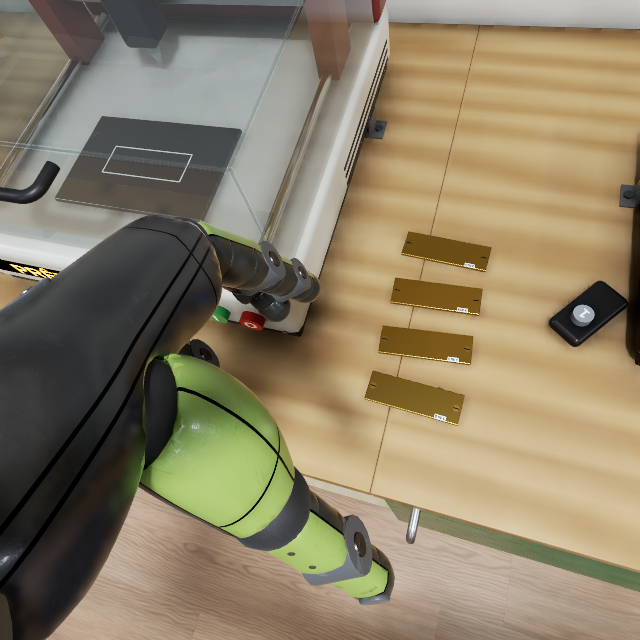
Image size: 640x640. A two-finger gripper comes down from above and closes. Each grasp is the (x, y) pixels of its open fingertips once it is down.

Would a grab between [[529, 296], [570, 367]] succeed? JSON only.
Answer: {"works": false, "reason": "slips"}

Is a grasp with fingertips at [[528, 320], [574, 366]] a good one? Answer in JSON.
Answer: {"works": false, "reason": "misses"}

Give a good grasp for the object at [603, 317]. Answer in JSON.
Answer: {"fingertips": [[563, 293], [612, 336]]}

